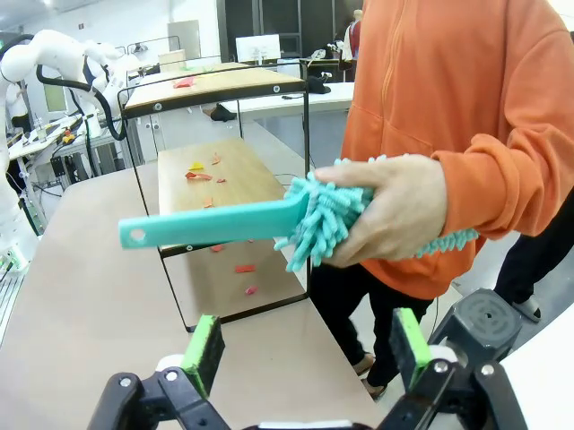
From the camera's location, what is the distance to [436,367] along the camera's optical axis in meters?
0.091

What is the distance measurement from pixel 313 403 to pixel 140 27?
650.4cm

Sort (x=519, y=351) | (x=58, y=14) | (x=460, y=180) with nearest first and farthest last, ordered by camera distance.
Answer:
(x=460, y=180) < (x=519, y=351) < (x=58, y=14)

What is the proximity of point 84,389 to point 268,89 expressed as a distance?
0.486 m

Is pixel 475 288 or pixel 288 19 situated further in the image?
pixel 288 19

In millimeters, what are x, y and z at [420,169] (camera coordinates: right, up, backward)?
(114, 45, -257)

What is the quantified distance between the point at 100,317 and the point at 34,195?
2.215m

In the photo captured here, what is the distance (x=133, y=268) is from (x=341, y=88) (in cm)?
204.1

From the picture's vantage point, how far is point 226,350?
44.7 centimetres

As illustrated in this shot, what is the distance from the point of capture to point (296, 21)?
589.1 centimetres

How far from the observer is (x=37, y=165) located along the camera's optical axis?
1.944 metres

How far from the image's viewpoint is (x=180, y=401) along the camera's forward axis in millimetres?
85

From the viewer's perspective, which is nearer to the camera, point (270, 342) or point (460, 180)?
point (460, 180)

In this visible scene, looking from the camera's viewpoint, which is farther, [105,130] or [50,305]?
[105,130]

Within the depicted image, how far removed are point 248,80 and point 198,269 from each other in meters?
0.378

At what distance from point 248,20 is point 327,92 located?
16.081 feet

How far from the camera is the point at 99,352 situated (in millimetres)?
435

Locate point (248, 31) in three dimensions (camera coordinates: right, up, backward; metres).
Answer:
(-0.746, 3.877, -5.749)

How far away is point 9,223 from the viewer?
74.5 centimetres

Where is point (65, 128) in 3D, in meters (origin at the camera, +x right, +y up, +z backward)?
(-1.805, 0.776, -2.144)

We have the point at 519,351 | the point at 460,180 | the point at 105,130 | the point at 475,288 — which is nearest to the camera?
the point at 460,180

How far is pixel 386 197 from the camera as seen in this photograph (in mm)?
250

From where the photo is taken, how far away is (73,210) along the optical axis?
83.1cm
